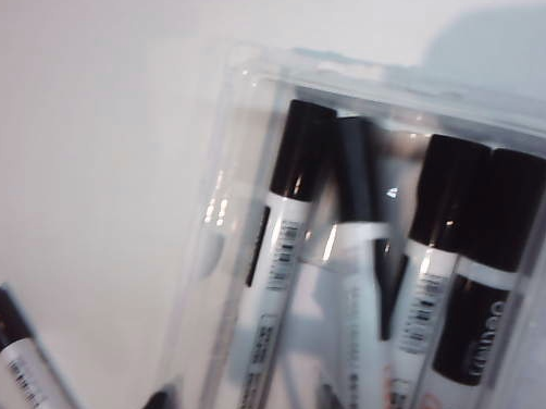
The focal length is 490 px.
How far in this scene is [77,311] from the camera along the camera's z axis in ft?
0.738

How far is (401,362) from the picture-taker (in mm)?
140

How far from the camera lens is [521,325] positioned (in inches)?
5.56

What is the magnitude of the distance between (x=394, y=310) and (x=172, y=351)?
0.100 meters

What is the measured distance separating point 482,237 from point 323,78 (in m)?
0.074

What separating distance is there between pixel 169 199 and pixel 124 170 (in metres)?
0.026

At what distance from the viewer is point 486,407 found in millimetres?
141

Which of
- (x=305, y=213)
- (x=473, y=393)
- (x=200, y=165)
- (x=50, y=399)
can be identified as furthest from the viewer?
(x=50, y=399)

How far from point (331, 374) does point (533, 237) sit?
0.248ft

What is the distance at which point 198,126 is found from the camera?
19.1 cm

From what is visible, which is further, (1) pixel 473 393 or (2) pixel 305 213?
(2) pixel 305 213

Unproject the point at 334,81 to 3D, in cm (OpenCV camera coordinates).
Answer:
(2.0, -4.1, 16.3)

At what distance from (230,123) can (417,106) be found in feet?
0.231

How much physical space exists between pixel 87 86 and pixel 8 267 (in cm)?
9.9

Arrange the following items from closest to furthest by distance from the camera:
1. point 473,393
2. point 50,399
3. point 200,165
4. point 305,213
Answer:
point 473,393, point 305,213, point 200,165, point 50,399

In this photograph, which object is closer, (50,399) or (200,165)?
(200,165)

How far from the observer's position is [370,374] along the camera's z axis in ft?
0.475

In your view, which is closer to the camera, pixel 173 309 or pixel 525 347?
pixel 525 347

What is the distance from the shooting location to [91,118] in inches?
8.52

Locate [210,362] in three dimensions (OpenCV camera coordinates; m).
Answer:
(-0.024, 0.061, 0.192)

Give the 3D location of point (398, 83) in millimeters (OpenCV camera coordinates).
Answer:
(39, -38, 152)

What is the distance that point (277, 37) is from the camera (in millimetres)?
174

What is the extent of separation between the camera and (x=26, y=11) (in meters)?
0.233
